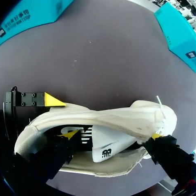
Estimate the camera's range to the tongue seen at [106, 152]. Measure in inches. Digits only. 3.6
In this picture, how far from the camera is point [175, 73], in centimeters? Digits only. 20.9
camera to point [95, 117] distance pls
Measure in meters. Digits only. 0.080
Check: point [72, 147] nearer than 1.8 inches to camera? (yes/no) No
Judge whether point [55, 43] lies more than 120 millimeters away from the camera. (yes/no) Yes
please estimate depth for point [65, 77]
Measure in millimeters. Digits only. 156
